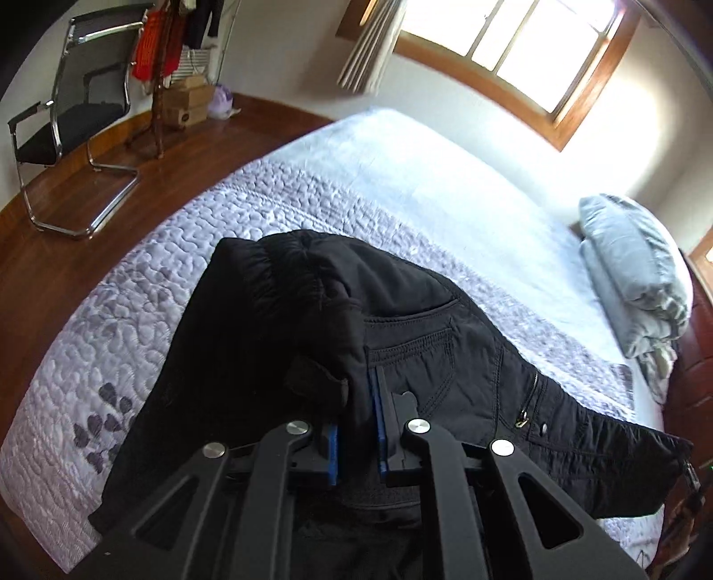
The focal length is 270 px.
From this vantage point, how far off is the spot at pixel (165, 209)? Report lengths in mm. 1008 millimeters
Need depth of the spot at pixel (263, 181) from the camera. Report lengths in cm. 49.3 centimeters
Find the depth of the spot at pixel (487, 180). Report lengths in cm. 102.8 centimeters
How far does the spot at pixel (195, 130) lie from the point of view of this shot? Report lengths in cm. 141.8 centimeters
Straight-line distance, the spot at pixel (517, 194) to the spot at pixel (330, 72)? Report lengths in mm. 1439 millimeters
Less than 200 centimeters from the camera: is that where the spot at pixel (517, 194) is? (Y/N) Y
